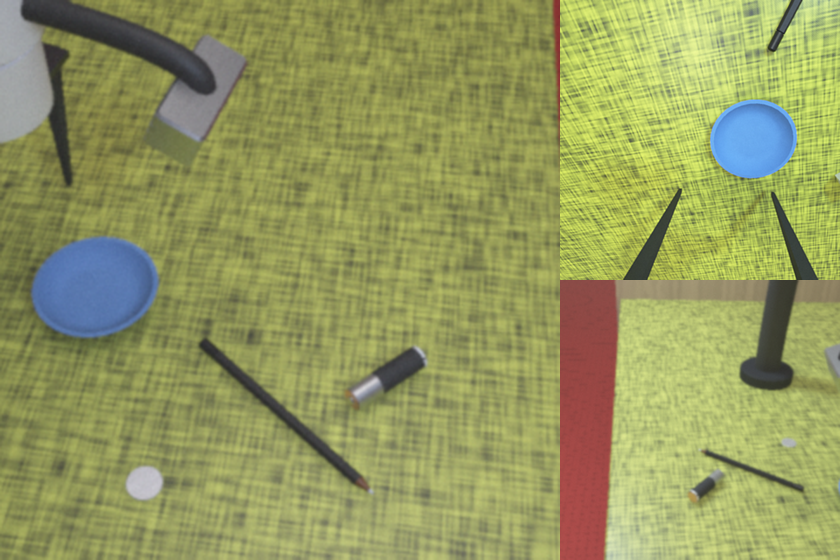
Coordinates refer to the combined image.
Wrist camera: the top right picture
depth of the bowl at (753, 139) Maybe 6.2 inches.
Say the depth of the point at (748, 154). 6.5 inches from the camera.
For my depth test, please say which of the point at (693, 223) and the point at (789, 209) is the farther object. Looks like the point at (693, 223).
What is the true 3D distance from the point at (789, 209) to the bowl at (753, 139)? 4.1 inches or so.
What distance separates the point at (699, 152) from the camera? 7.1 inches.
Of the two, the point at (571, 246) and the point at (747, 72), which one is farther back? The farther one is the point at (571, 246).
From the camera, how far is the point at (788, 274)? About 9.3 inches.
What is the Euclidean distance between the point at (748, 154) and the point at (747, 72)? About 3.0 inches.
